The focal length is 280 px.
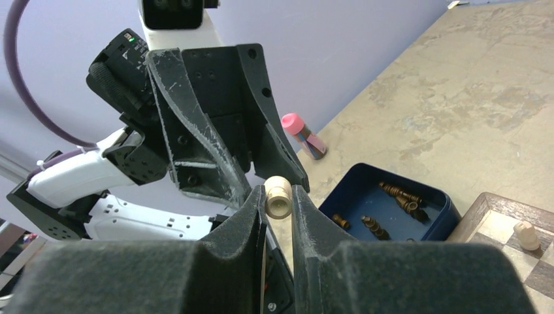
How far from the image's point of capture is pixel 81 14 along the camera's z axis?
0.547 meters

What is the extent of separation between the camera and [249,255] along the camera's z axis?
0.234 feet

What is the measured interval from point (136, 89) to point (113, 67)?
0.024 metres

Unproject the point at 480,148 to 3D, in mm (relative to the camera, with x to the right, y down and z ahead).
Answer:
(301, -20, 426)

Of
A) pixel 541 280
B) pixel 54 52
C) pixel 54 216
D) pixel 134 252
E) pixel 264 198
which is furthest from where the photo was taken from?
pixel 54 52

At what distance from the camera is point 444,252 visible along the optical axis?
3.3 centimetres

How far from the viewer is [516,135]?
1.320ft

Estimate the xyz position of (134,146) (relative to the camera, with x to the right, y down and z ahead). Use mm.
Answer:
(-155, -16, 296)

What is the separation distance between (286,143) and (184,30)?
4.62 inches

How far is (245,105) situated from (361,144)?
446 millimetres

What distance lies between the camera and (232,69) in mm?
218

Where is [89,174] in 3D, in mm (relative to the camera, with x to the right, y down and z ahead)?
(-248, 17, 361)

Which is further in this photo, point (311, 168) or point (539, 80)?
point (311, 168)

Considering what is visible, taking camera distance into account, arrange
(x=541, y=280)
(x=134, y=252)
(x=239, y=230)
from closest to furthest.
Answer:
(x=134, y=252), (x=239, y=230), (x=541, y=280)

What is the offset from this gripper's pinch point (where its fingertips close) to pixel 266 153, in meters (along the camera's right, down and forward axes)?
(-0.010, -0.021, 0.055)

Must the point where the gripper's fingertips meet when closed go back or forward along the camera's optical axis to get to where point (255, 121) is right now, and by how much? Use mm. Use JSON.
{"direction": "forward", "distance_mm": 57}

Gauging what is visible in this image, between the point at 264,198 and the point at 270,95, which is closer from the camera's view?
the point at 264,198

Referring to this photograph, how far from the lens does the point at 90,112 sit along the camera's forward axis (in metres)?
0.616

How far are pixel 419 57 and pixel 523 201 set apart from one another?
44.6 cm

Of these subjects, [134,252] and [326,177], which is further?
[326,177]

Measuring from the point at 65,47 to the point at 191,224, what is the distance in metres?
0.442

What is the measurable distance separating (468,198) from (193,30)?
0.400 metres

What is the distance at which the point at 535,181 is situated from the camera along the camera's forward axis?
0.350m

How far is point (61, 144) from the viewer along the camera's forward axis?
2.053ft

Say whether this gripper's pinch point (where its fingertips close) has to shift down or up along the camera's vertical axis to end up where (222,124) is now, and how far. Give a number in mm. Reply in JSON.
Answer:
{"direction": "up", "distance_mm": 44}

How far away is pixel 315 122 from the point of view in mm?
778

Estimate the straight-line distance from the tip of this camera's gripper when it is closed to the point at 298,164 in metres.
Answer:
0.033
